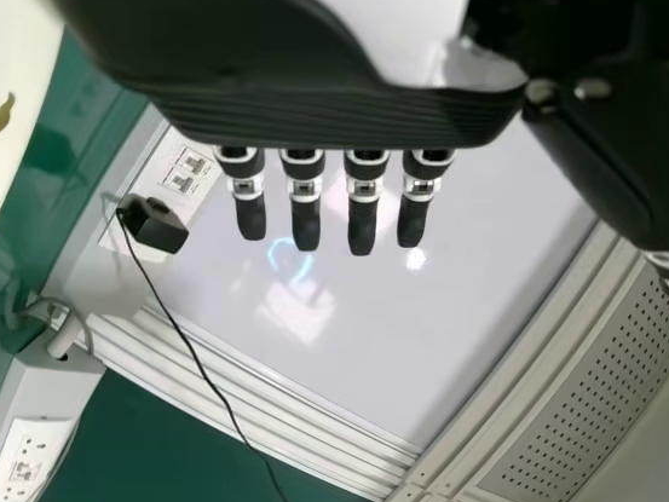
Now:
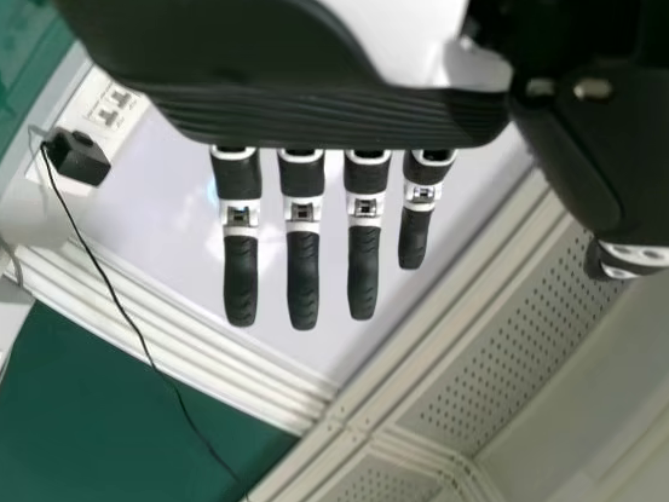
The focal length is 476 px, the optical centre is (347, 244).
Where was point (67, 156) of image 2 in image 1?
[144, 223]
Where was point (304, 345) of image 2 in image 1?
[384, 411]
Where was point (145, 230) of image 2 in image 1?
[221, 298]
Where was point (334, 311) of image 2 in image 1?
[414, 374]
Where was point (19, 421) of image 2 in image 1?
[87, 489]
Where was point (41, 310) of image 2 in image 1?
[113, 378]
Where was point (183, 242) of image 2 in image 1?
[259, 309]
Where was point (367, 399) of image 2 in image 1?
[448, 462]
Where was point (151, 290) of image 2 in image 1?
[227, 359]
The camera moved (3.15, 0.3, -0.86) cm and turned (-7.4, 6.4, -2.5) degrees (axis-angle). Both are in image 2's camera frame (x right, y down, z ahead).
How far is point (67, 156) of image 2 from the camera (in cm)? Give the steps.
In image 1: (144, 223)
Lens distortion: too large to triangulate
Depth ≈ 38.9 cm
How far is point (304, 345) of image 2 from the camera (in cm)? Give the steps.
In image 1: (384, 411)
Lens distortion: too large to triangulate
Depth ≈ 67.7 cm
